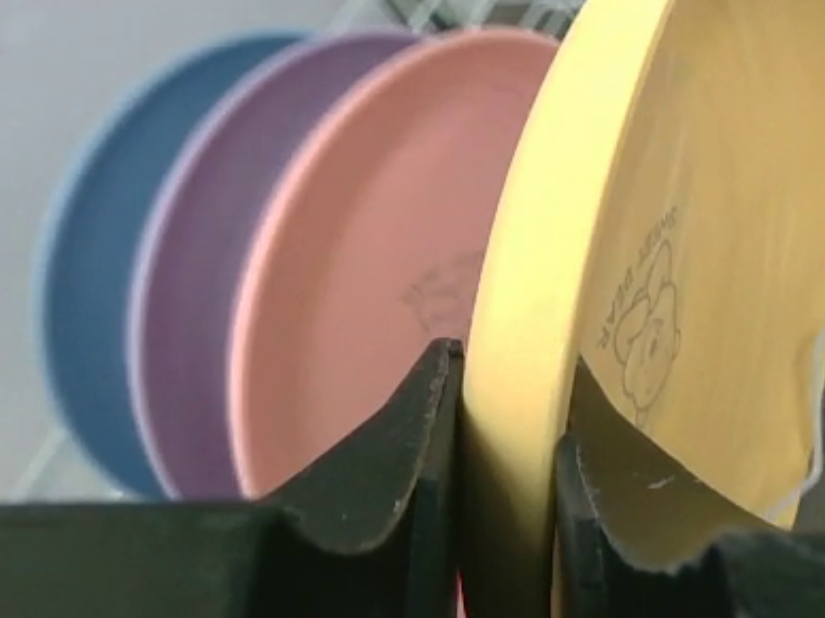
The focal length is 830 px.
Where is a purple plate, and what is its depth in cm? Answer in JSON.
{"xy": [217, 192], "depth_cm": 24.6}
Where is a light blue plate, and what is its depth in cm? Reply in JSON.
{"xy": [86, 266], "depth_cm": 27.1}
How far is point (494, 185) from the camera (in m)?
0.28
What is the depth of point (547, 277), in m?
0.10
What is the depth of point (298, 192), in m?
0.22
